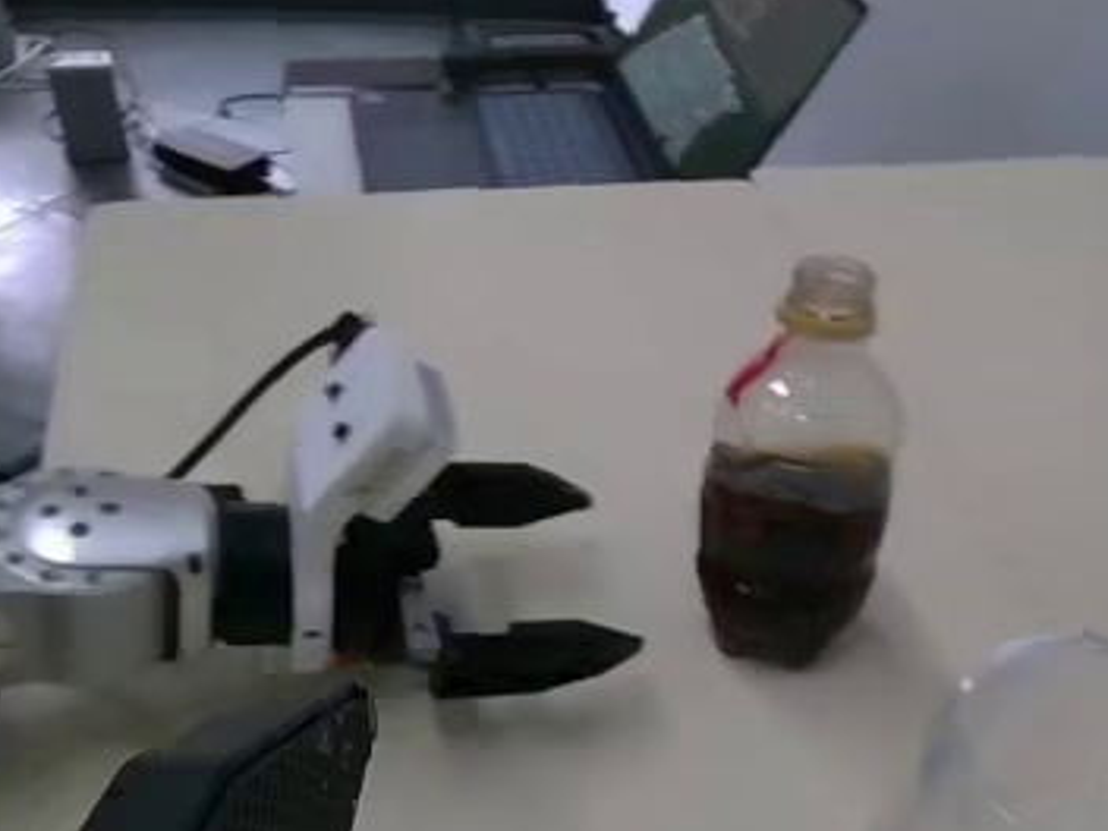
Query: What is the camera-relative position of the bottle, in centimetres, with the axes x right, y up, z backward?
Result: (4.7, 5.7, -40.1)
Query: Estimate the camera-relative 3D coordinates of the laptop. Units: centimetres. Axes: x right, y up, z backward.
Result: (2.2, 41.7, -101.6)
Query: Camera-frame coordinates of the dark brown drink (x right, y up, z backward), in centimetres?
Result: (4.2, 2.5, -42.3)
